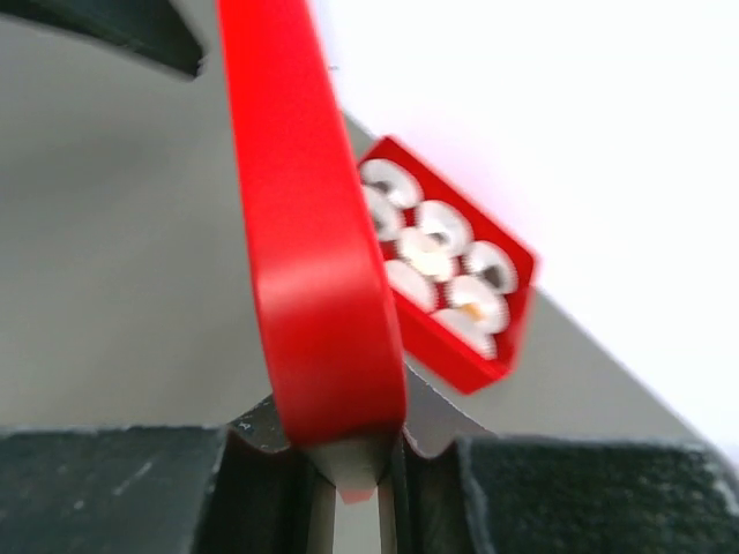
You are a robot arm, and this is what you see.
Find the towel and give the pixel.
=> I can't tell, because I don't see any towel.
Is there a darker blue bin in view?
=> No.
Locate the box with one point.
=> 462,352
